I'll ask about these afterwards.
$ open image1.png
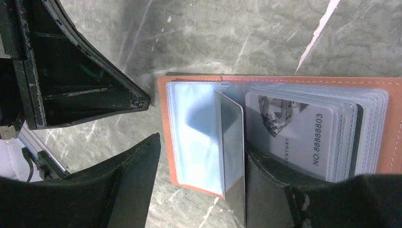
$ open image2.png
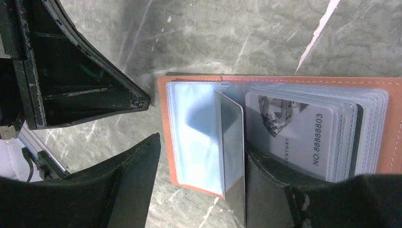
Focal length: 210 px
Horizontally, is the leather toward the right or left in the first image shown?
Right

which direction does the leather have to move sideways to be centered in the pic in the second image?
Left

